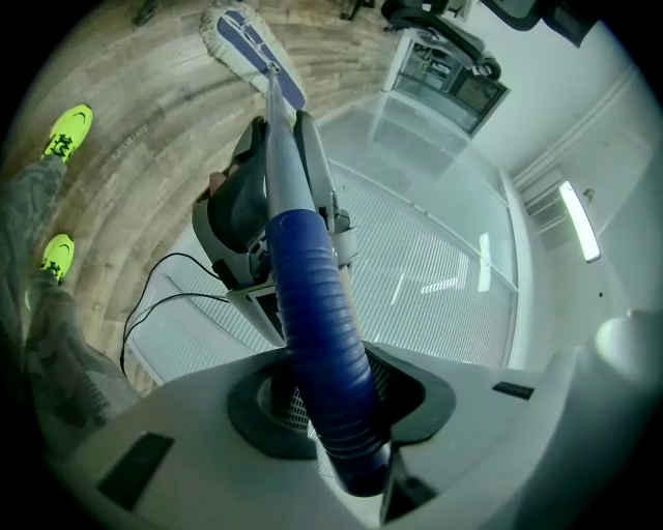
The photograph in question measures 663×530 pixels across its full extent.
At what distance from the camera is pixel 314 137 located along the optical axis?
0.122 metres

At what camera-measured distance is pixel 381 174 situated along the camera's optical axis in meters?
1.077

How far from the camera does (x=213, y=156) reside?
66.6cm

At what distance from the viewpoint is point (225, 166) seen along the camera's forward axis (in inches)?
30.62

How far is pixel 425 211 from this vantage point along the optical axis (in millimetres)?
1027

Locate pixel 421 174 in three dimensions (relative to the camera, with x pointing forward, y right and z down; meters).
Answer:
(1.166, 0.741, -0.803)

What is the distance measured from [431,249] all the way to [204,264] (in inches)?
53.81

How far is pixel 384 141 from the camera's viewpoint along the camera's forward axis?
1.254 m

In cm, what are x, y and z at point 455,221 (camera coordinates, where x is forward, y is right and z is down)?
(106.1, 95.4, -36.0)

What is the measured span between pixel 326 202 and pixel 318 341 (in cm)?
12.4

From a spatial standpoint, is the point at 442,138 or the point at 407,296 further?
the point at 442,138

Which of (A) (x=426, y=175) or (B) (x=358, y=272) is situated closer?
(B) (x=358, y=272)

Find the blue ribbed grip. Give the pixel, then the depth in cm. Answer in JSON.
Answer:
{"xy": [311, 312], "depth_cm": 7.3}

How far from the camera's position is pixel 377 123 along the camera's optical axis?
1371mm

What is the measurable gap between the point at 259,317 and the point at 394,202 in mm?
1111

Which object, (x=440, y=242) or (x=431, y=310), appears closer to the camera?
(x=431, y=310)

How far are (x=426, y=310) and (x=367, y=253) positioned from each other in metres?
0.474

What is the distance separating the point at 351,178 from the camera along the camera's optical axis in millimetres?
1017
